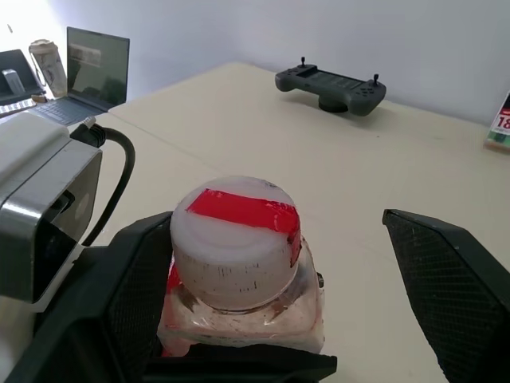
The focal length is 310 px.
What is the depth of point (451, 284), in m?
0.070
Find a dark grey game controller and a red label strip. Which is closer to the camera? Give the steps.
Dark grey game controller: pixel (340, 93), depth ≈ 54.3 cm
Red label strip: pixel (250, 211), depth ≈ 9.0 cm
Compare the depths: 9.0 < 54.3
Closer to the camera: red label strip
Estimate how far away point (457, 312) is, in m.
0.068
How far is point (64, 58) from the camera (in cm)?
114.2
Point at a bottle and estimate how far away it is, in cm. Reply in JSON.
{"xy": [243, 287], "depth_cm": 8.3}
